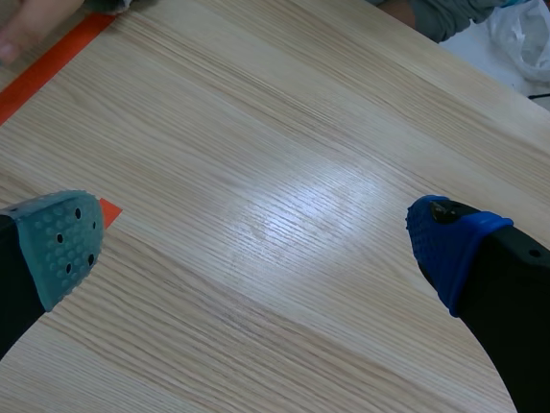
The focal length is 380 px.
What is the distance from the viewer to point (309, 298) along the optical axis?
12.37 inches

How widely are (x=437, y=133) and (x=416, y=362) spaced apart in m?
0.247

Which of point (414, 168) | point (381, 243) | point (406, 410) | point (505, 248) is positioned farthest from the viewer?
point (414, 168)

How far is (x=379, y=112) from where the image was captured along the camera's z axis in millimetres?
407

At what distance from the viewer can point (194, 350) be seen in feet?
0.916

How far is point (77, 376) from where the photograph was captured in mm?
255

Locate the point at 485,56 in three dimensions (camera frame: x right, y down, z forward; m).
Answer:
(0.946, -0.677, 1.623)

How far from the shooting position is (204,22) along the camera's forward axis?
38.9cm

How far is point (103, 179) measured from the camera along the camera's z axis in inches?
12.01

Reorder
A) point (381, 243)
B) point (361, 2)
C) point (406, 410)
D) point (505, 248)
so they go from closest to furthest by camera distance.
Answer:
point (505, 248) → point (406, 410) → point (381, 243) → point (361, 2)

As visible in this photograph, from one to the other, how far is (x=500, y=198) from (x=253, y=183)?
0.281 m

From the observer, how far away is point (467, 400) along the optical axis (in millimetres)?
317

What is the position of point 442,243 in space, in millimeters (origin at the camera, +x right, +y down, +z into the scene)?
(44, 10, 97)

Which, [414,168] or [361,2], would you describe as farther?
[361,2]

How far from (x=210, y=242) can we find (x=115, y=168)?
0.099 metres

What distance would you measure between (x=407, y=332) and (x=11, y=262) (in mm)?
315

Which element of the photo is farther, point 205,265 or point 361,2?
point 361,2

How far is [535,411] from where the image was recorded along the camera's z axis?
0.072 m

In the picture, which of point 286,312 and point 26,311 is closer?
point 26,311

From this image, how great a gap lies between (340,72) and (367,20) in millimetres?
101

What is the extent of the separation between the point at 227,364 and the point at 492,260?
0.790ft

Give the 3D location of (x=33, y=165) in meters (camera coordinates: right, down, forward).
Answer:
(-0.187, -0.032, 0.295)

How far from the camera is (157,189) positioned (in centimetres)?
31.4
